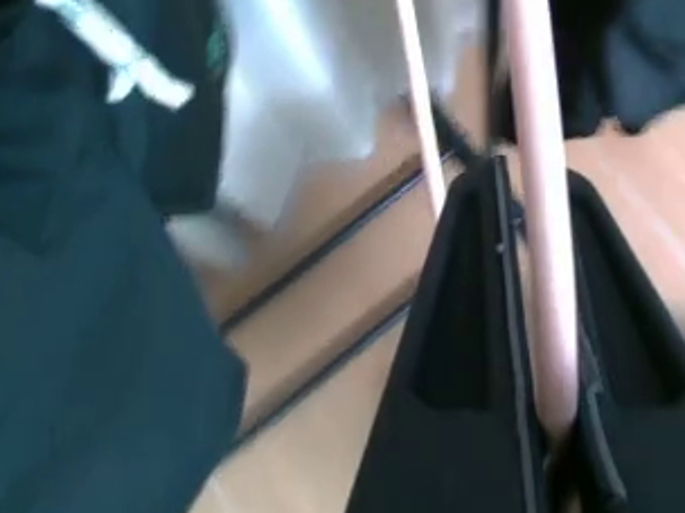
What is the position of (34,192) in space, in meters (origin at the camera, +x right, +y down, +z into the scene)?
(-0.126, -0.027, 0.330)

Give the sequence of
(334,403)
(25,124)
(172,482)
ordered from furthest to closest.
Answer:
1. (334,403)
2. (172,482)
3. (25,124)

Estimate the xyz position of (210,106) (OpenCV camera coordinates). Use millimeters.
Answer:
(-104, -122, 614)

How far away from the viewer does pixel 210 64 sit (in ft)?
1.960

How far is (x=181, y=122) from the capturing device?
0.557 metres

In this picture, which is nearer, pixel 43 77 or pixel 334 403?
pixel 43 77

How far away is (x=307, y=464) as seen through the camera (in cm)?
122.9

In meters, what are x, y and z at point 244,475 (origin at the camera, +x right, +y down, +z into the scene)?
(-0.151, 0.354, 1.245)

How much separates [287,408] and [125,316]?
2.782 feet

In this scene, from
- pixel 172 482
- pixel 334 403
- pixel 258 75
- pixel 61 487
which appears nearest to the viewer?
pixel 61 487

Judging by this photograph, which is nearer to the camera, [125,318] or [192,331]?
[125,318]

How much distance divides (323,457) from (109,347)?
2.823ft

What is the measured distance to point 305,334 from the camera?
1.270 metres

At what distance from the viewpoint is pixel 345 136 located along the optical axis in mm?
1181

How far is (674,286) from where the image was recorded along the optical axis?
115.7cm

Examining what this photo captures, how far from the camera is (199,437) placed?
0.503 m

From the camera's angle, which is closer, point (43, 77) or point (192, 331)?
point (43, 77)

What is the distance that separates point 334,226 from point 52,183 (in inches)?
37.76

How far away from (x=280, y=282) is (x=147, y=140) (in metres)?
0.787

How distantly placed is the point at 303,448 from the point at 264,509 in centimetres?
11.0

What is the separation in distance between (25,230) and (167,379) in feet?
0.555

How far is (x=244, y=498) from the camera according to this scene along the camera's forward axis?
123.8 cm

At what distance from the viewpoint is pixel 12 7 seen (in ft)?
1.012
